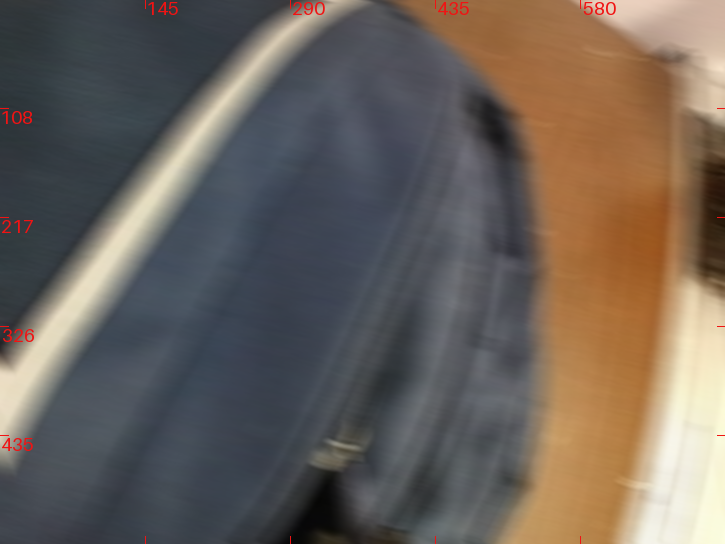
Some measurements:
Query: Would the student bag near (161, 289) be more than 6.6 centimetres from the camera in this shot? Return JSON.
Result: {"estimate": true}
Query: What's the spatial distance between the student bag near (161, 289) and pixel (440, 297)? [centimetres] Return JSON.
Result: {"estimate_cm": 7}
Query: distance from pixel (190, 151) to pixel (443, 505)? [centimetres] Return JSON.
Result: {"estimate_cm": 11}
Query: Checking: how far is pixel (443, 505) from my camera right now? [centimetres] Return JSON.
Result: {"estimate_cm": 12}
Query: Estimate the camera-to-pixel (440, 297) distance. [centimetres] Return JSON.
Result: {"estimate_cm": 12}
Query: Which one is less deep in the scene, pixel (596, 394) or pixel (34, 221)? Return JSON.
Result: {"estimate": "pixel (34, 221)"}
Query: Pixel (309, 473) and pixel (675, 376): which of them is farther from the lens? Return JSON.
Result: {"estimate": "pixel (675, 376)"}
